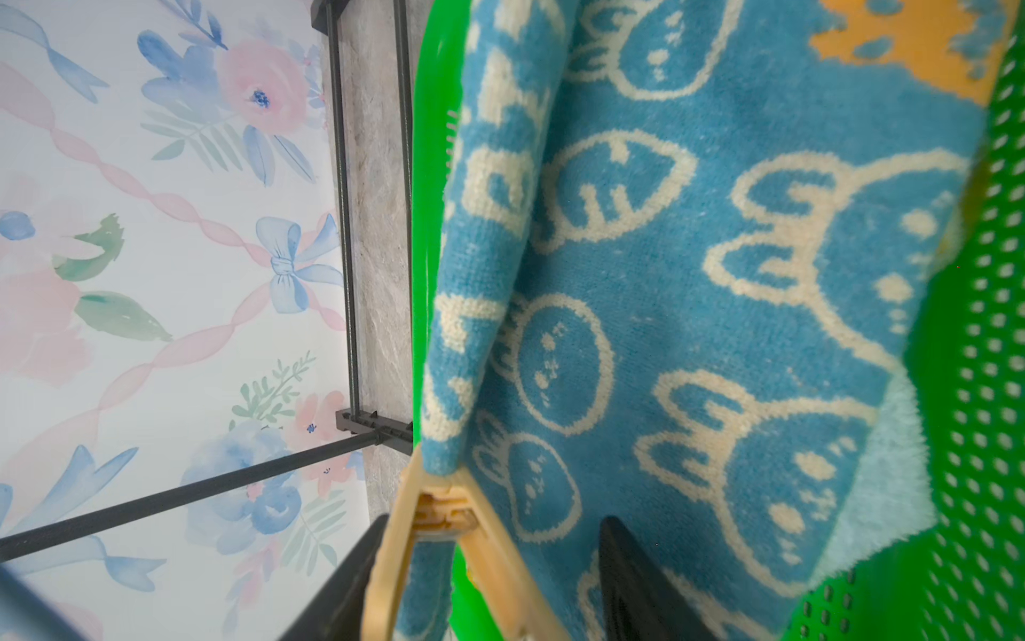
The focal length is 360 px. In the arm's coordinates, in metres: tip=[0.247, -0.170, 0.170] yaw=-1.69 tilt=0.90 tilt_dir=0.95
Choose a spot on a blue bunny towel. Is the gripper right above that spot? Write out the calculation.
Blue bunny towel: at (720, 277)
Going straight down, the gripper lands at: (597, 474)
Offset right in the picture: about 0.033 m
Offset up in the picture: about 0.062 m
Picture right, in the arm's axes = (cos(yaw), sin(yaw)) = (cos(-1.69), sin(-1.69)) = (-0.119, -0.993)
Picture up, in the arm's axes = (-sin(yaw), cos(yaw)) = (0.993, -0.119)
Move = offset right * picture right + offset up * picture up = 0.033 * (-0.119, -0.993) + 0.062 * (0.993, -0.119) = (0.058, -0.040) m
New position = tip + move = (0.247, -0.170) + (0.058, -0.040) = (0.305, -0.210) m
Distance to move = sqrt(0.058^2 + (-0.040)^2) = 0.070 m
Lined up (within 0.02 m)? 0.070 >= 0.02, so no
